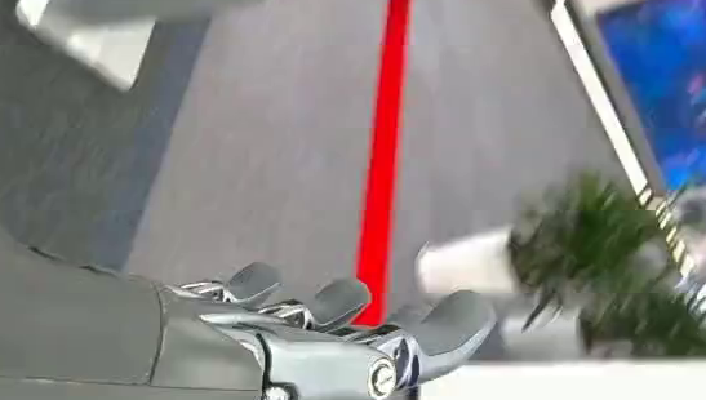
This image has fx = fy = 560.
Q: Please report the distance between the lens and the spot at [96, 75]. Round it.
A: 5 feet
Q: Please report the distance between the lens and the spot at [256, 60]. Round it.
A: 7 feet
Q: Please report the distance between the lens and the spot at [165, 102]. Round it.
A: 5 feet
